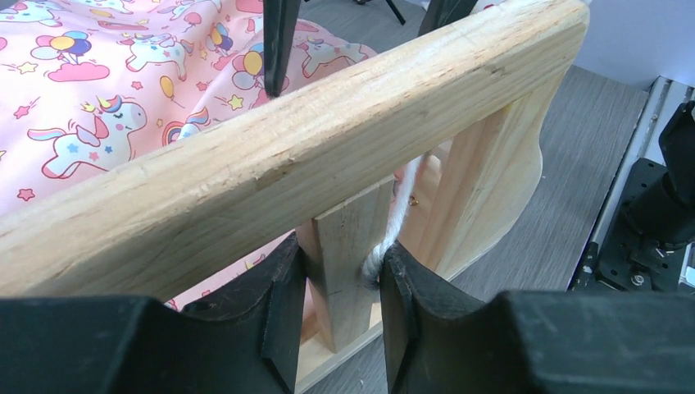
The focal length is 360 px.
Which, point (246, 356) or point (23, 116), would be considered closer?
point (246, 356)

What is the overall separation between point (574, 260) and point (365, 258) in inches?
13.73

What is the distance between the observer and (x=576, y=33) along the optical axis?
10.5 centimetres

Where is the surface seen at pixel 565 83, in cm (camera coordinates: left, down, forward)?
(-34.3, -18.2, 55.1)

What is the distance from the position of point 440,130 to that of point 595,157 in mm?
474

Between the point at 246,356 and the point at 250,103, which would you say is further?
the point at 250,103

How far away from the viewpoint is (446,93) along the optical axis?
0.296 ft

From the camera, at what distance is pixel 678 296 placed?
0.035 meters

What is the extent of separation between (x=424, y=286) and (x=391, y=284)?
0.018 m

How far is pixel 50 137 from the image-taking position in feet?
0.668

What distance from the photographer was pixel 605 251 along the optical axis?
1.226 feet

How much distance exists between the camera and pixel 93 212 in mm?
66

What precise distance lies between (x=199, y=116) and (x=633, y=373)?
0.239 metres

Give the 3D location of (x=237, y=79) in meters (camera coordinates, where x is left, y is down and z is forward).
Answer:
(0.072, -0.079, 0.231)

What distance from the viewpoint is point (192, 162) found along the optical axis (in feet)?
0.242

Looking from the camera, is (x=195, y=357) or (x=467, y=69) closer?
(x=195, y=357)

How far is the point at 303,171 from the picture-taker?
8.0 cm

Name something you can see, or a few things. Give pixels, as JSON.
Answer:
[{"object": "cream tie cord", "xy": [396, 215]}]
